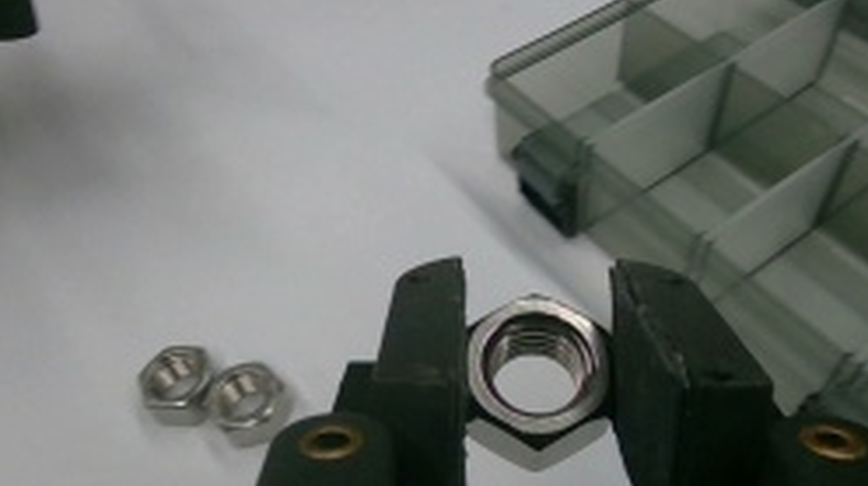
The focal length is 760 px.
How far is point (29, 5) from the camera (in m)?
0.215
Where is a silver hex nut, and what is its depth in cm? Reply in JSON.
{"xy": [173, 375], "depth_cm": 22.7}
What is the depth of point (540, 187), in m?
0.248
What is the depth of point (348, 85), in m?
0.319
